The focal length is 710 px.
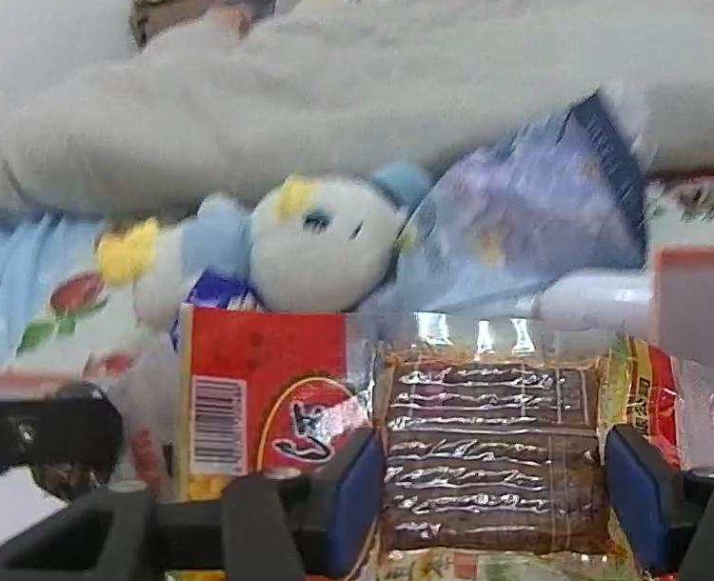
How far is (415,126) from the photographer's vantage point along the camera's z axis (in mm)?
671

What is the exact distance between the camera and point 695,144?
0.600m

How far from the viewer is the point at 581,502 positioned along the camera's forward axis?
14.1 centimetres

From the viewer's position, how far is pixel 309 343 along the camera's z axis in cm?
17.7

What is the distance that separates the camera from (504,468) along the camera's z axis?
0.484 feet

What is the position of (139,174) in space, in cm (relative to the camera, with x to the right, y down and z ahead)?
(-25.2, -12.9, 77.9)

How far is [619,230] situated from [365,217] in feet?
0.639

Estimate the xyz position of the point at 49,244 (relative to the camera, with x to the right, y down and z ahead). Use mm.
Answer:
(-395, -56, 844)

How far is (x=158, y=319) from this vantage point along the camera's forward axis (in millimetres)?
570

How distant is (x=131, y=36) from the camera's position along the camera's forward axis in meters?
1.891

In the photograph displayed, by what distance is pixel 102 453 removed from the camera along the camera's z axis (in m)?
0.184

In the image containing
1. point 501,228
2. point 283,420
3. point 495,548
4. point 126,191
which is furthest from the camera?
point 126,191

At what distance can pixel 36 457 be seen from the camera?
15.9 cm

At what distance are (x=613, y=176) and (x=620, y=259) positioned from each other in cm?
6.1

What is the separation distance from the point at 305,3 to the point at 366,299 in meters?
0.849

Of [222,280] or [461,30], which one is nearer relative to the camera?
[222,280]

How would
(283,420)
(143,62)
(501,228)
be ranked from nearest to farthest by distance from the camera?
(283,420) → (501,228) → (143,62)

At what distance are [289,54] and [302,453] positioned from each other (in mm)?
753

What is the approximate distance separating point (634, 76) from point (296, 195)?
0.345 meters

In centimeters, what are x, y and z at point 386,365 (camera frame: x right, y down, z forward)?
(0.7, 1.8, 16.8)

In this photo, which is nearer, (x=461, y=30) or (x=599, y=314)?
(x=599, y=314)

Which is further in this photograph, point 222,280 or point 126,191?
point 126,191

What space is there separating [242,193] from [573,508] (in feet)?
2.068
